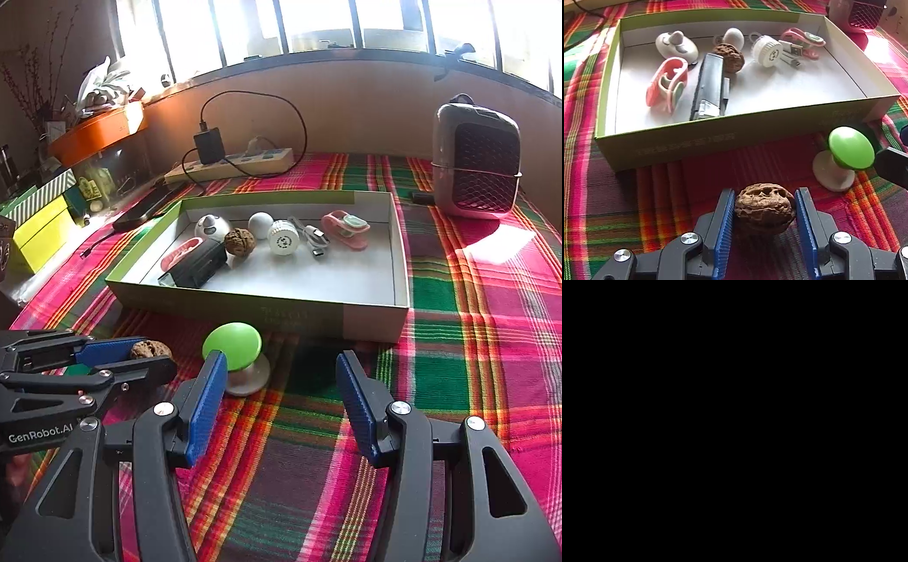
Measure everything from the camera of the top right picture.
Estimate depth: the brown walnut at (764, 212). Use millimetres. 104
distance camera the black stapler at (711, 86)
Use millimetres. 145
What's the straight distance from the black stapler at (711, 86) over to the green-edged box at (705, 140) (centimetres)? 3.7
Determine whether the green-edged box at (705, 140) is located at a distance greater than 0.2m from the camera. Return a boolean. false
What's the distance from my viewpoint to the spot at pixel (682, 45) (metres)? 0.183
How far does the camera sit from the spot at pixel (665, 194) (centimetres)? 12.8
